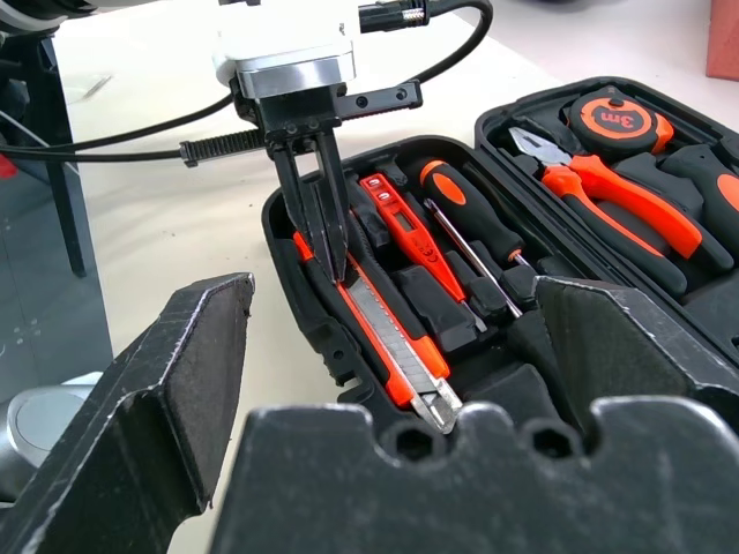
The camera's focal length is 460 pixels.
(1) Placing a thin print of this photo face down on a lightbox and looking down through the paper, which side would the handle appear on: right or left?
Solution: left
(2) Turn this picture through a full turn: is the handle then on the right or left of it?
Solution: right
